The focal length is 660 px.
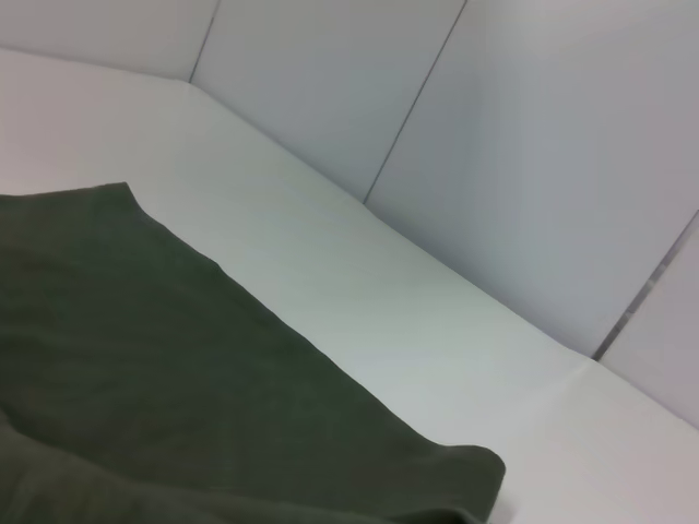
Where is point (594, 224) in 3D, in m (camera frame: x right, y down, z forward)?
(0.295, -0.050, 0.826)

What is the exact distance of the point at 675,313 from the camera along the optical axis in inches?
31.41

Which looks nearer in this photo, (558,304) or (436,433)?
(436,433)

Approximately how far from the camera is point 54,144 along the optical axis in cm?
67.7

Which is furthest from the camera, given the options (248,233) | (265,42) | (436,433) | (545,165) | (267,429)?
(265,42)

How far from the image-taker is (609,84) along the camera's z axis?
796 millimetres

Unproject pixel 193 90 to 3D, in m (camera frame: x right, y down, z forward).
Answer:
(-0.270, -0.289, 1.105)

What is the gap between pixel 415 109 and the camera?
3.038 ft

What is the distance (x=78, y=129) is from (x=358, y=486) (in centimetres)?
53.0

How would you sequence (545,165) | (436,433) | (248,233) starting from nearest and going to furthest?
(436,433), (248,233), (545,165)

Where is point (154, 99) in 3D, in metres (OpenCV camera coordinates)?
(-0.291, -0.237, 0.960)

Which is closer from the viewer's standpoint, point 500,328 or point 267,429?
point 267,429

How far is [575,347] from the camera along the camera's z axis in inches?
33.69

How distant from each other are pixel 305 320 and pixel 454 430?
161mm

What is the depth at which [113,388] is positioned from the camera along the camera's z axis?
15.92 inches

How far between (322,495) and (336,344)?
0.19 m

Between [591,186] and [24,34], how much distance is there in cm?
74.5

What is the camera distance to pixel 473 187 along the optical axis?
89.7cm

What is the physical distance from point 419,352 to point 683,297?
360 mm

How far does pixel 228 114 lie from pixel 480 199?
1.458 ft

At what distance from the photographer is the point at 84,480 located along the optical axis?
1.076 feet

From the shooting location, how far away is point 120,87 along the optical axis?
936 millimetres

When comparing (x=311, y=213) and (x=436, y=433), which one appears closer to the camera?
(x=436, y=433)
